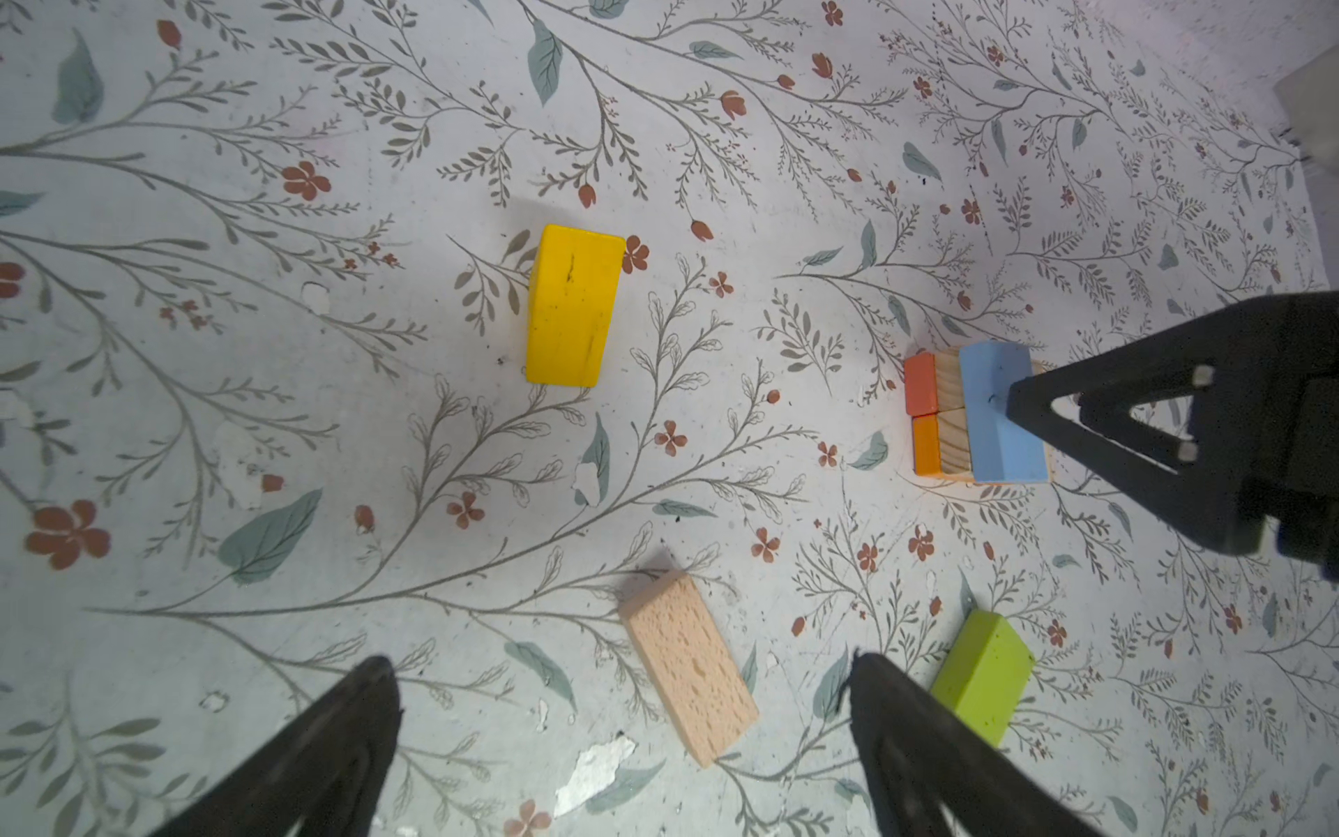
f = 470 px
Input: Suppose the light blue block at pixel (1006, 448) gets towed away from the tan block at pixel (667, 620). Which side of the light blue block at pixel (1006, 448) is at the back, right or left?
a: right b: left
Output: b
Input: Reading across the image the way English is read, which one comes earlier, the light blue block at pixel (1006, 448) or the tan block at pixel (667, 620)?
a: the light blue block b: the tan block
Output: b
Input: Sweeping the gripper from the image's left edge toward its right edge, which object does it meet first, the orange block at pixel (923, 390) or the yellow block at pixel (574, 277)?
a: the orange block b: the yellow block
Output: b
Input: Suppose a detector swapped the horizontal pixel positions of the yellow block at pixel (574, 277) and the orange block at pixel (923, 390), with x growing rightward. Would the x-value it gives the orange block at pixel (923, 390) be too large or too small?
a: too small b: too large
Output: a
